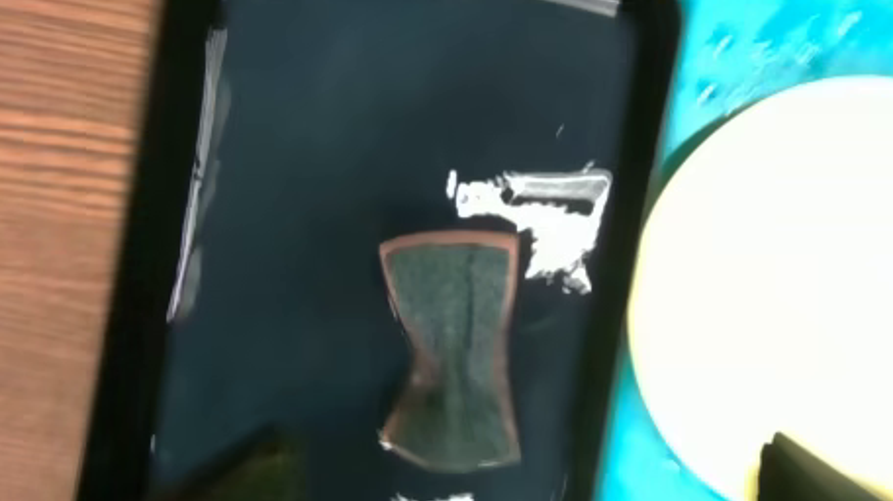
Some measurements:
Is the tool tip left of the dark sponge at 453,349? No.
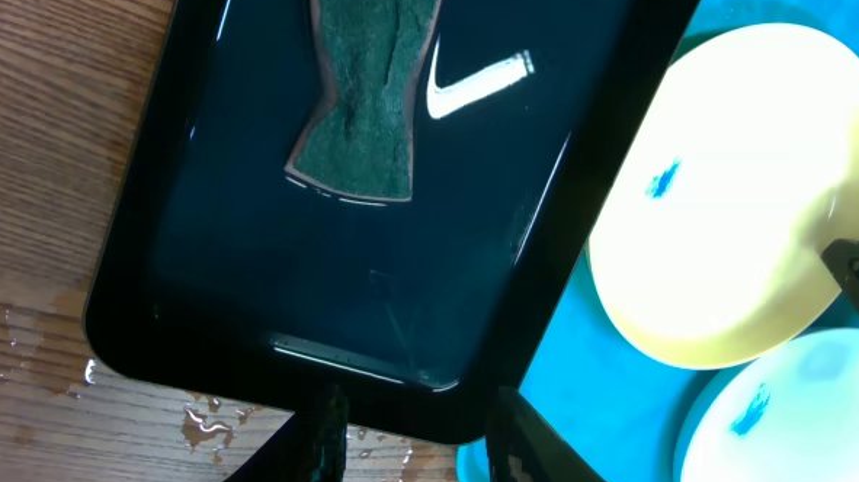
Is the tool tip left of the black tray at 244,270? No.
